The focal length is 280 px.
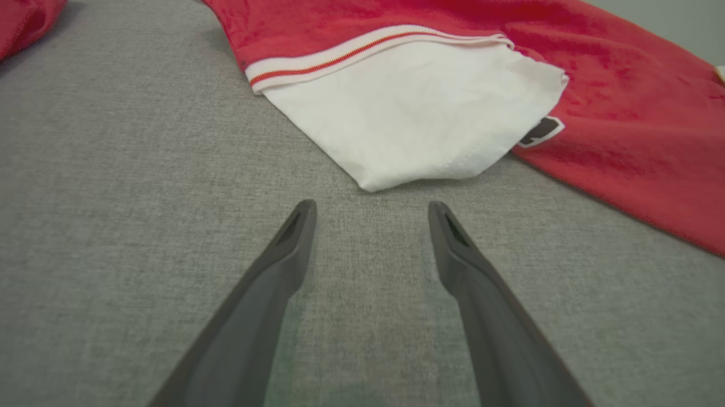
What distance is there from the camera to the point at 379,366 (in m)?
0.093

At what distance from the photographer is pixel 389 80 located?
0.465 feet

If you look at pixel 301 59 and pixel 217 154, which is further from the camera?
pixel 301 59

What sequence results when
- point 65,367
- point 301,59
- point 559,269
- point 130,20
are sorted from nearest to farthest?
1. point 65,367
2. point 559,269
3. point 301,59
4. point 130,20

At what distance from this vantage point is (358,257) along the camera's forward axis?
0.359 feet

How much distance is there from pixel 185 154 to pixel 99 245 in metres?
0.048

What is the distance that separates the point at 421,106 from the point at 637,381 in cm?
14.1

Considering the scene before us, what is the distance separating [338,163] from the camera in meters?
0.130

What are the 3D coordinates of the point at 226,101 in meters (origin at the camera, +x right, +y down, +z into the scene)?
(-0.072, -0.054, 0.144)

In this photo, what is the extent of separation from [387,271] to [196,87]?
0.140 m

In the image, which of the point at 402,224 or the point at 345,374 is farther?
the point at 402,224

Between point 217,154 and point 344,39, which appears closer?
point 217,154

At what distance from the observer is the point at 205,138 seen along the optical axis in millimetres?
129

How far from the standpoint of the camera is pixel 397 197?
0.126 metres

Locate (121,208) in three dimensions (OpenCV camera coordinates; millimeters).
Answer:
(-95, 2, 107)

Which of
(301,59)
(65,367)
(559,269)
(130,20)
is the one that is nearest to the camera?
(65,367)

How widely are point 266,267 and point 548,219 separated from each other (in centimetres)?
12.7

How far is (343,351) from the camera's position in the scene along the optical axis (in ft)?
0.307

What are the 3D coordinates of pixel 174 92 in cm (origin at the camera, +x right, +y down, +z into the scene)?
(-10.0, -5.9, 14.3)

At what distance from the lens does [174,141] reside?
0.415 feet

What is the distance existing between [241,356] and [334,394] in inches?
1.62

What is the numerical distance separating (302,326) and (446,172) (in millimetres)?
84

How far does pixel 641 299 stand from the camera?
0.117 meters
